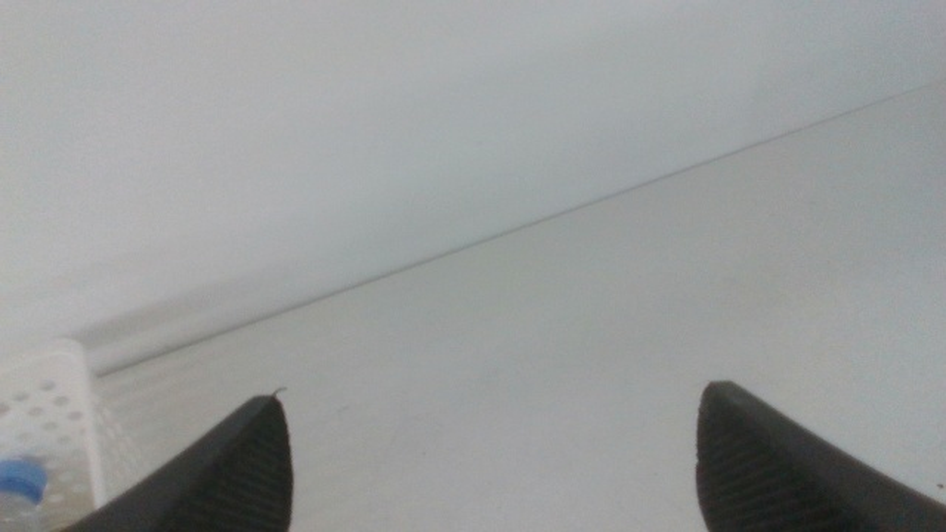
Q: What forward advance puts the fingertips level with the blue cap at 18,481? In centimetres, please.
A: 24.6
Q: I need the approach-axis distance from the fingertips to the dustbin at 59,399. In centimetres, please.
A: 25.2
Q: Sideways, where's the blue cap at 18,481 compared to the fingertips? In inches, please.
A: left 11.5
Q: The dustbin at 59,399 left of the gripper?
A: Yes.
